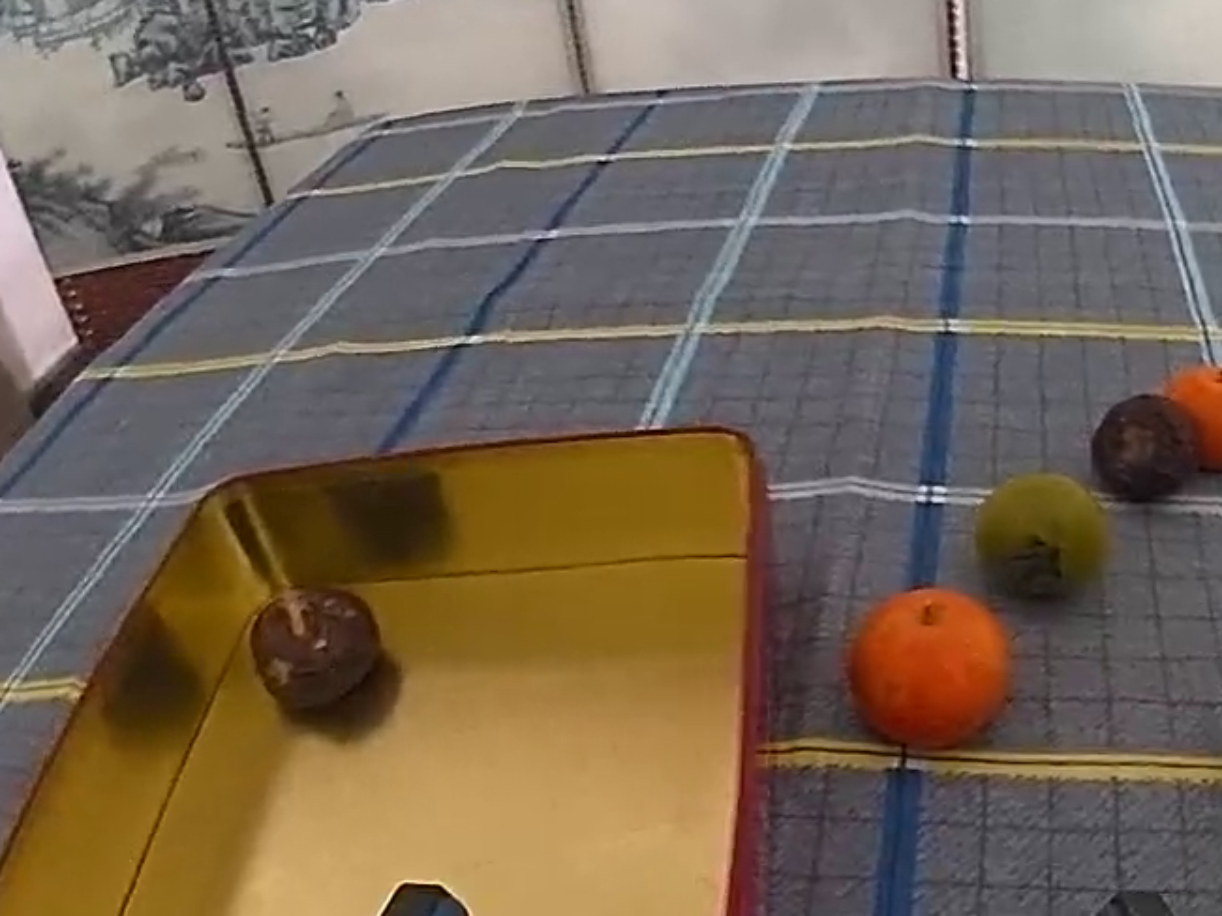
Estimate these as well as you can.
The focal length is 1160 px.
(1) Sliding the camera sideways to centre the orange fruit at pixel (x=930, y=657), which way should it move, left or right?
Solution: right
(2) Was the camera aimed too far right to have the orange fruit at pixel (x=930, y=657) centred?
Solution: no
